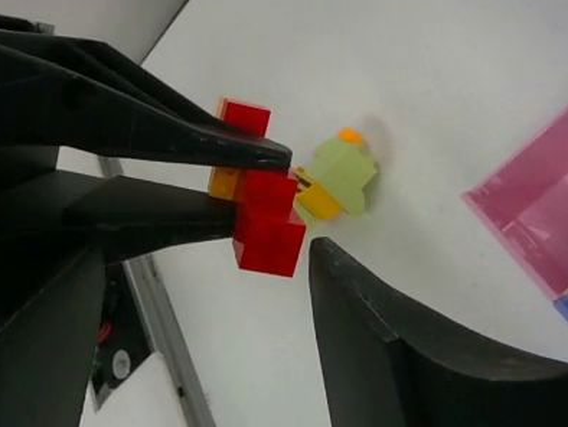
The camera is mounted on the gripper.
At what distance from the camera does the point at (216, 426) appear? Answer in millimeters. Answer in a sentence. Measured from the camera, the point at (216, 426) is 518 mm away.
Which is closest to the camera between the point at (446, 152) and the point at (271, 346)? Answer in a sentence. Between the point at (446, 152) and the point at (271, 346), the one closer to the camera is the point at (446, 152).
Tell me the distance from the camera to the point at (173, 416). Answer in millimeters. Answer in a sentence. From the viewpoint of this photo, the point at (173, 416) is 551 mm away.
